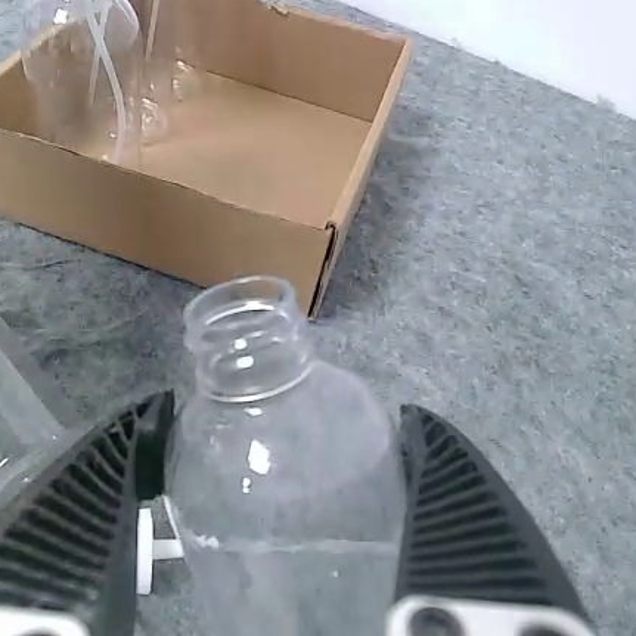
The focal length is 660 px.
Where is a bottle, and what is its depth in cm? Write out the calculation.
Pixel: (285, 480)
Edge pixels: (168, 456), (399, 456)
Apparent size = 399 - 168 = 231 px
Actual size ~ 4.1 cm
Depth = focal length * actual size / apparent size = 660 * 4.1 / 231 = 11.7 cm
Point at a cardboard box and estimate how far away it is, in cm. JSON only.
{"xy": [251, 189], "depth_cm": 31.0}
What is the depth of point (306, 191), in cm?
31.5
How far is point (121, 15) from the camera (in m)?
0.235
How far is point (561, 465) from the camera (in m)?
0.240
